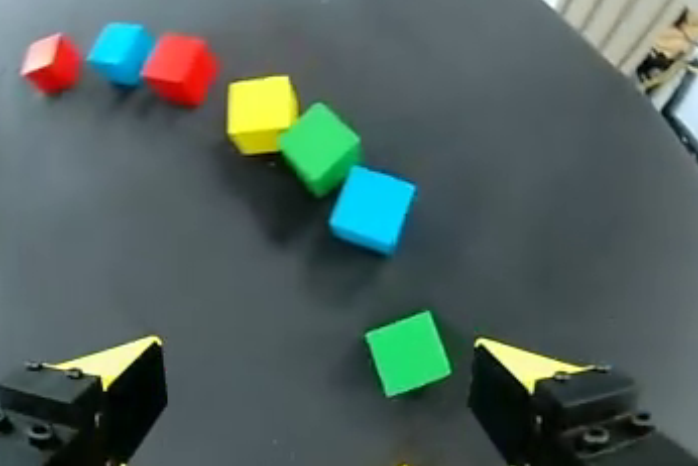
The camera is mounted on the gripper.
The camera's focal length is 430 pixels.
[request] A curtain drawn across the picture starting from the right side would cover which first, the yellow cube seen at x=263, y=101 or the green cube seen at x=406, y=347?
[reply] the green cube
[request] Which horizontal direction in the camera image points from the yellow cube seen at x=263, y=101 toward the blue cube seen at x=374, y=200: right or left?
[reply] right
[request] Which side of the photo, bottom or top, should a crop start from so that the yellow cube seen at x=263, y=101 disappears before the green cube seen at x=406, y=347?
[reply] top
